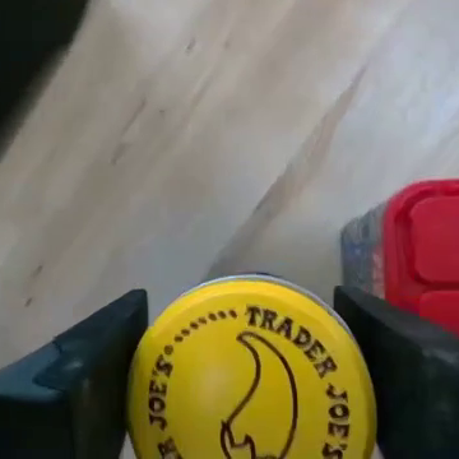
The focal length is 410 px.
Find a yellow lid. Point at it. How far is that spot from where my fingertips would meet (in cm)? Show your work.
Where the fingertips would meet: at (236, 305), depth ≈ 11.0 cm
Yellow lid: at (250, 381), depth ≈ 7.5 cm
Ahead = object depth − fingertip depth = 7.5 − 11.0 = -3.5 cm
Right of the fingertips ≈ -0.1 cm
Down from the fingertips ≈ 0.8 cm
Total distance = √(ahead² + right² + down²) = √((-3.5)² + (-0.1)² + 0.8²) = 3.6 cm
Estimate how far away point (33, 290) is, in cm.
20.8
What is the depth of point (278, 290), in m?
0.077
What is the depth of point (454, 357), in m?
0.065
